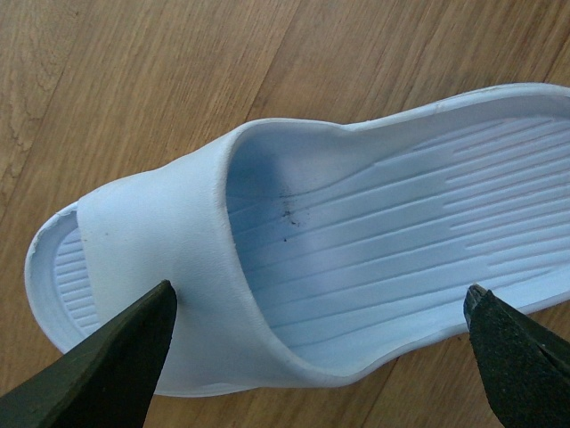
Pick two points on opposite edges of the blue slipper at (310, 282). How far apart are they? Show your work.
Real size ≈ 8.3 cm
Endpoints: (287, 119), (325, 386)
Apparent size = √((325 − 287)² + (386 − 119)²) = 270 px
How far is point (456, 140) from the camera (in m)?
0.134
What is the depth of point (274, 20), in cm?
16.1
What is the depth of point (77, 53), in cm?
18.1
